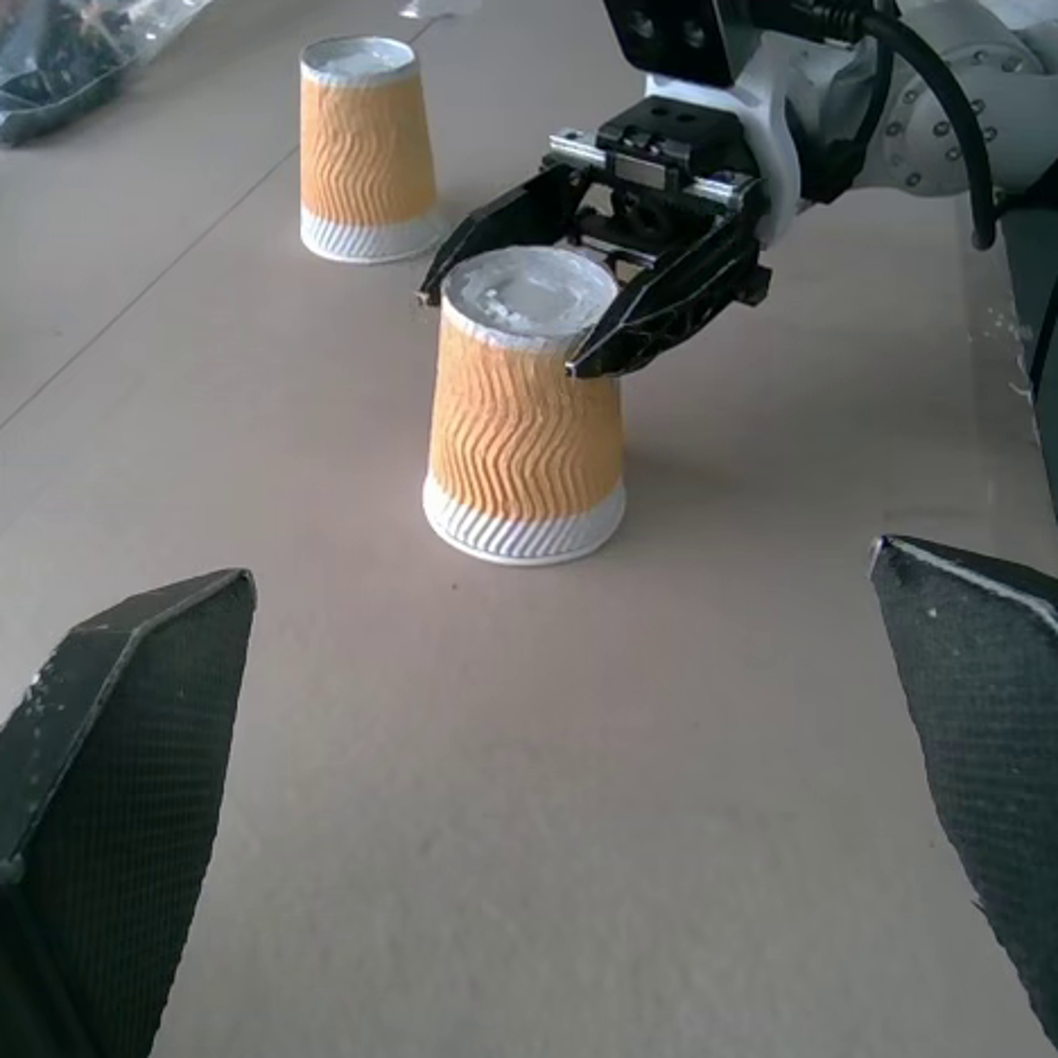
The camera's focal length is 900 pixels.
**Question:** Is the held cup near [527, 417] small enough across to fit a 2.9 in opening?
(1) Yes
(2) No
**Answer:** (1) Yes

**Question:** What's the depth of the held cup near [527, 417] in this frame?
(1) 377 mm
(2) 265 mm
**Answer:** (2) 265 mm

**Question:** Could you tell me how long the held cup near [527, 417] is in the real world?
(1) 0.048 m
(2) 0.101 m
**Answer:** (2) 0.101 m

